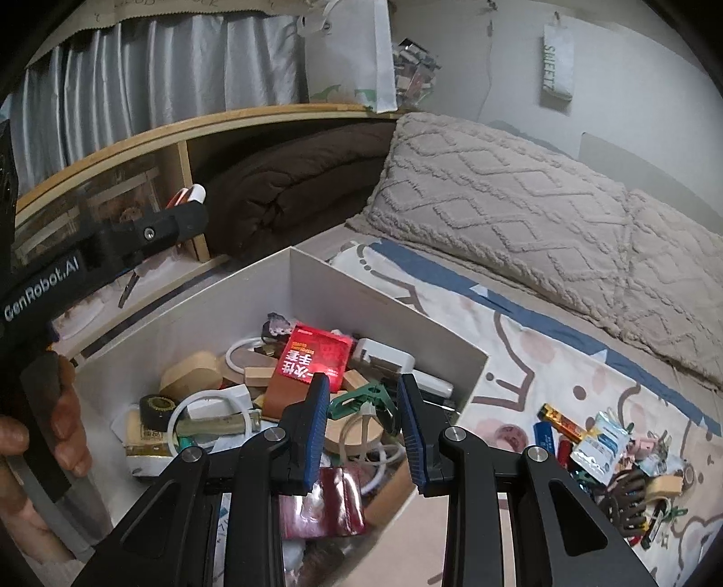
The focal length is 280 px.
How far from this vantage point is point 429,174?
1.880 ft

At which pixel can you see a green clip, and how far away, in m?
(362, 400), 0.119 m

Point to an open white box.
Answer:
(384,312)

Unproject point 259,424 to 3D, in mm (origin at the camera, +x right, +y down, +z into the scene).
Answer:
(-90, 97, 214)

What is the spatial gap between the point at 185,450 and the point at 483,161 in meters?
0.679

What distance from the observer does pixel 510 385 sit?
1.069 ft

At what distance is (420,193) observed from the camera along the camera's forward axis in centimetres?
58.2

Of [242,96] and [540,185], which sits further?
[242,96]

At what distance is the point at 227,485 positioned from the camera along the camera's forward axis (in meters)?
0.062

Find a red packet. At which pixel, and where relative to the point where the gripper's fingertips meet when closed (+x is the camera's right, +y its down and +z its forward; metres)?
(319, 357), offset (-0.044, 0.009, 0.139)

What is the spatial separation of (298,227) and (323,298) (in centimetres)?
28.9

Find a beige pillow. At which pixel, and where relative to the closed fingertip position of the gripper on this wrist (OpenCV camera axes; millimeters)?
(520,203), offset (333, -265, 368)

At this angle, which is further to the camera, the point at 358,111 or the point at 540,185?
the point at 358,111

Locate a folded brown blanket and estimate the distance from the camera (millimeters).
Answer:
(294, 181), 471 millimeters

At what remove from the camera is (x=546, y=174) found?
473 mm

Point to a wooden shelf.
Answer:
[138, 140]

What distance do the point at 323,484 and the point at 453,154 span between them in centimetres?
66.0

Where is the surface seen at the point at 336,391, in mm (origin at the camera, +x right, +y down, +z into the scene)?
(-25, 75, 253)

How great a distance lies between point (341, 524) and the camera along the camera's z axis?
0.146 m

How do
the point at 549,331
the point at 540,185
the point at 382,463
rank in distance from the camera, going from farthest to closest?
the point at 540,185 > the point at 549,331 > the point at 382,463

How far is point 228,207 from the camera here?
42.9 centimetres

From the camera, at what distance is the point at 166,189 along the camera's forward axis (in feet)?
1.383

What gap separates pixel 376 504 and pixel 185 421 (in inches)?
6.93
